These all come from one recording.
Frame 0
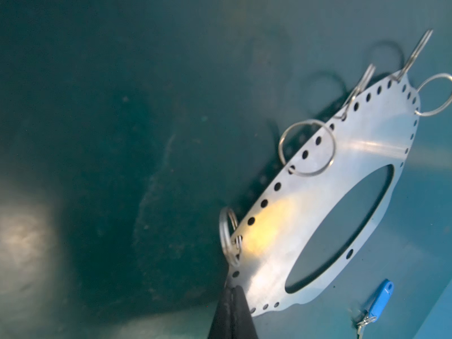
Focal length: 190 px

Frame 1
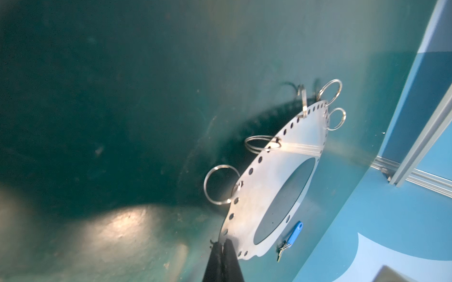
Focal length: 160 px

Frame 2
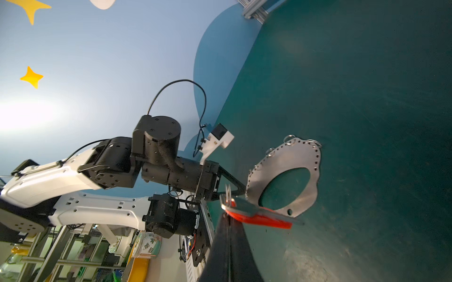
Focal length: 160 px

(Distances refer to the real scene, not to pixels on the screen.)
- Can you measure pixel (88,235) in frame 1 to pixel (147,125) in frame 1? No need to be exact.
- 2 inches
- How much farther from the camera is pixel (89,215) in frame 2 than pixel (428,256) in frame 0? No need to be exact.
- 4 inches
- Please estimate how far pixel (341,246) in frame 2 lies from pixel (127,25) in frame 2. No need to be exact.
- 31 inches
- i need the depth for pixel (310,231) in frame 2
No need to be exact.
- 8 inches
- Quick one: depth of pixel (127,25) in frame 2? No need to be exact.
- 23 inches
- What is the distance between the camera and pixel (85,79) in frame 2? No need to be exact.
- 22 inches
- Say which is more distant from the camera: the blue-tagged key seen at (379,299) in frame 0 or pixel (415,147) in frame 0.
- the blue-tagged key seen at (379,299) in frame 0
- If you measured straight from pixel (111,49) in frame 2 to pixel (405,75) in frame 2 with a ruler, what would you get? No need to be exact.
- 31 inches
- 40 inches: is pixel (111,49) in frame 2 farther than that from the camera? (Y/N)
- N
